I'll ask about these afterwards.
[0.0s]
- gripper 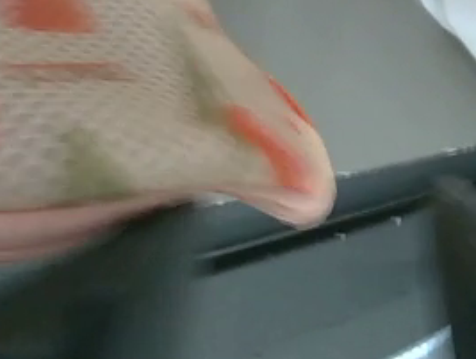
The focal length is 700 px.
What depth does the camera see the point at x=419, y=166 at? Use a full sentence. In camera coordinates, the point at x=419, y=166 has a depth of 476 millimetres.
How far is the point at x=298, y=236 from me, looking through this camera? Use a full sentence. The distance between the camera and the point at x=298, y=236 comes out to 427 millimetres.
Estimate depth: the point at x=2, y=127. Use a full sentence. The z-distance from the camera to the point at x=2, y=127 is 111 millimetres.
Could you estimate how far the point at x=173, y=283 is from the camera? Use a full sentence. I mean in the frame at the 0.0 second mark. Looking through the camera, the point at x=173, y=283 is about 134 millimetres away.
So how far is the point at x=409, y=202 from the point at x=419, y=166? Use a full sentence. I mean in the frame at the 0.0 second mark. The straight-line distance between the point at x=409, y=202 and the point at x=419, y=166 is 27 millimetres.
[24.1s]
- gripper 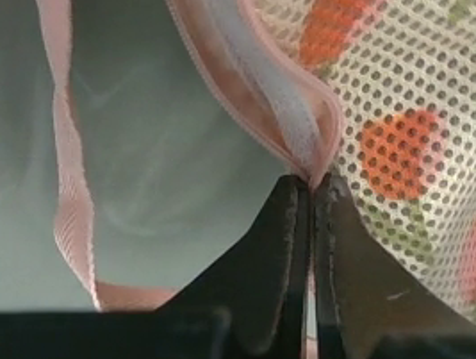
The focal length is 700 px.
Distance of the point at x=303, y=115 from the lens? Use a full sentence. The point at x=303, y=115 sits 130 millimetres from the camera.
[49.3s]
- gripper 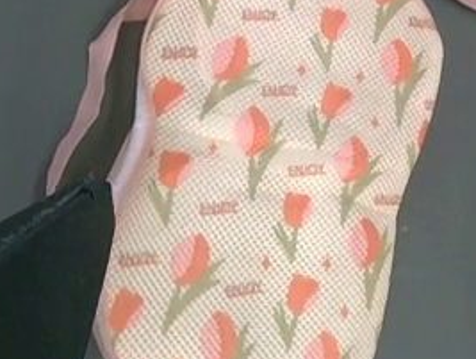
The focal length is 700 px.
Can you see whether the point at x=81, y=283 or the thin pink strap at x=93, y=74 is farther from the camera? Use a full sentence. From the camera's viewpoint, the farther of the point at x=81, y=283 and the thin pink strap at x=93, y=74 is the thin pink strap at x=93, y=74.
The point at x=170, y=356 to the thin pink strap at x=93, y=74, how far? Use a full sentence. The straight-line distance between the point at x=170, y=356 and the thin pink strap at x=93, y=74 is 172 millimetres.
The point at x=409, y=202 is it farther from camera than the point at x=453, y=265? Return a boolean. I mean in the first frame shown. true
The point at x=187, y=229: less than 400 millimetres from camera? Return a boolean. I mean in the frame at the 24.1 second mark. true
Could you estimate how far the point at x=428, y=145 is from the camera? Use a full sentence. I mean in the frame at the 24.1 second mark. The estimated depth of the point at x=428, y=145 from the camera is 154 millimetres.
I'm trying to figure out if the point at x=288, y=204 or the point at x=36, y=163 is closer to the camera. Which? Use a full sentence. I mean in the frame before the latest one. Looking at the point at x=288, y=204 and the point at x=36, y=163, the camera sits closer to the point at x=288, y=204.
